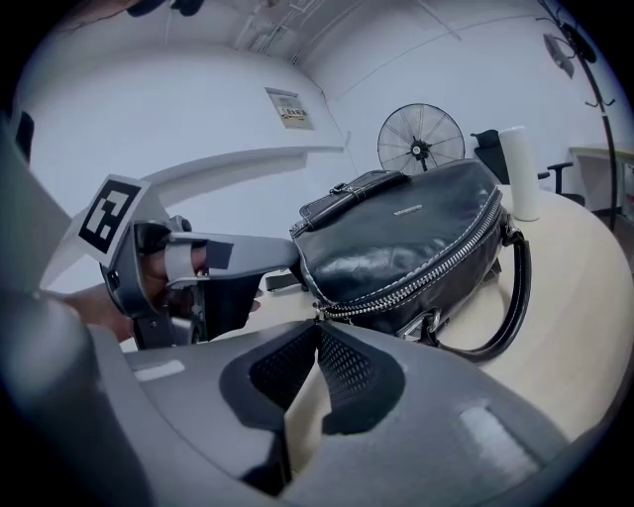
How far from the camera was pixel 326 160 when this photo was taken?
58.48 inches

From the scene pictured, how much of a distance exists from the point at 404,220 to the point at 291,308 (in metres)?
0.247

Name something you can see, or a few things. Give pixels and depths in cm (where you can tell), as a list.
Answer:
- silver zipper [438,270]: 7.0 cm
- looped handle [520,297]

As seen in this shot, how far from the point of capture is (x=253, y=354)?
0.185ft

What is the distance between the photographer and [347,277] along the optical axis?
3.37 inches

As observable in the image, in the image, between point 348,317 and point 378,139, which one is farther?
point 378,139

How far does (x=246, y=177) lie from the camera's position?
100.0 cm

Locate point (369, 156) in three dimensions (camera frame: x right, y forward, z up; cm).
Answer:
(59.4, 151.8, 102.9)

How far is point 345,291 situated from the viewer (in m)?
0.085

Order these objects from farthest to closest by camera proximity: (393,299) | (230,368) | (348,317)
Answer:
(348,317) → (393,299) → (230,368)

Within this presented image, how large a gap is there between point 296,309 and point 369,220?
212 mm

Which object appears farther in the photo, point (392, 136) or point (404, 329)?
point (392, 136)

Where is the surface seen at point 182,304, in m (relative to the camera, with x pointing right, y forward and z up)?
(-0.111, 0.093, -0.048)

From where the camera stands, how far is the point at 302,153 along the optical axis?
1336mm

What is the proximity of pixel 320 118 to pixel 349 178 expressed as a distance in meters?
0.806

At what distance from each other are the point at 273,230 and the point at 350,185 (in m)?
0.959

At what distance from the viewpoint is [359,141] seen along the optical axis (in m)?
1.507

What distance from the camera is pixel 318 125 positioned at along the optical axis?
1.388m
